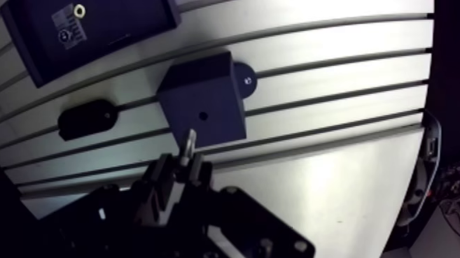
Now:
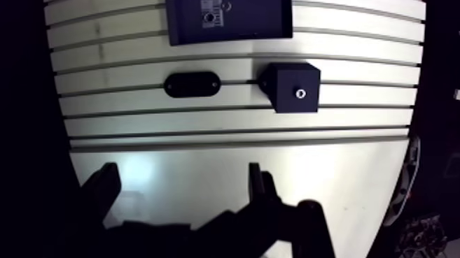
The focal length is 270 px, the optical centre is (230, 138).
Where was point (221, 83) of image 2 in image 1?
[118, 109]
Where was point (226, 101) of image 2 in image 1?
[135, 129]
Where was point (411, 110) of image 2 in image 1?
[424, 87]
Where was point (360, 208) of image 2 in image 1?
[361, 217]
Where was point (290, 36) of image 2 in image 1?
[174, 25]
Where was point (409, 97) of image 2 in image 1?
[419, 69]
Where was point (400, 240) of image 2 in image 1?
[436, 189]
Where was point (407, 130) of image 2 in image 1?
[420, 115]
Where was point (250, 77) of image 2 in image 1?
[150, 93]
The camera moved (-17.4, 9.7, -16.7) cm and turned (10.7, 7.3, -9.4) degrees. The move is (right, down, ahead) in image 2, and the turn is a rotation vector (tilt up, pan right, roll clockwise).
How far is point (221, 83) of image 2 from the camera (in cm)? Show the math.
Match in image 1: (118, 109)
Lens distortion: too large to triangulate
Estimated depth ≈ 49.7 cm
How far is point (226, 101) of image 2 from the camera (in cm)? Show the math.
Match in image 1: (135, 129)
Lens distortion: too large to triangulate
Estimated depth ≈ 50.6 cm
